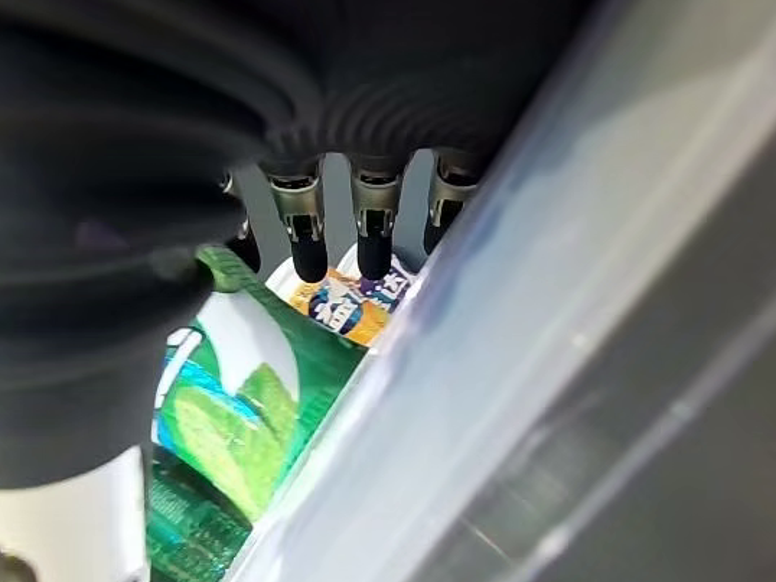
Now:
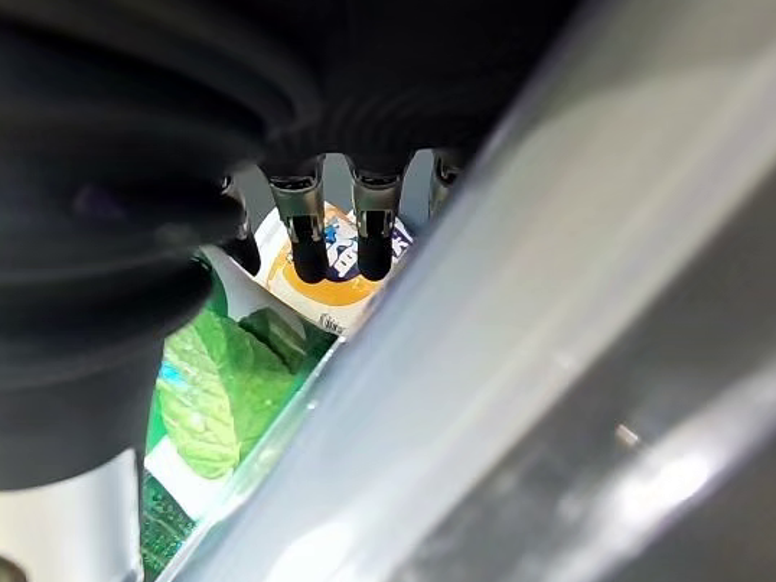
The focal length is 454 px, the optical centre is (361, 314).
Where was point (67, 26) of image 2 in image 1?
on the gripper
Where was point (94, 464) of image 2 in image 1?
on the gripper
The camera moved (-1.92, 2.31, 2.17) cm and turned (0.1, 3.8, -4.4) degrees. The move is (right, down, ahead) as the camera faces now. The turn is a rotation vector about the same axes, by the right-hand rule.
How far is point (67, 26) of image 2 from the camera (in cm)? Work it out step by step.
In image 1: it moves with the camera, so can't triangulate
Depth by eye: about 3.9 cm
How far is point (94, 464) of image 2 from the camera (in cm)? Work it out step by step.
In image 1: it moves with the camera, so can't triangulate
Depth by eye: about 6.2 cm
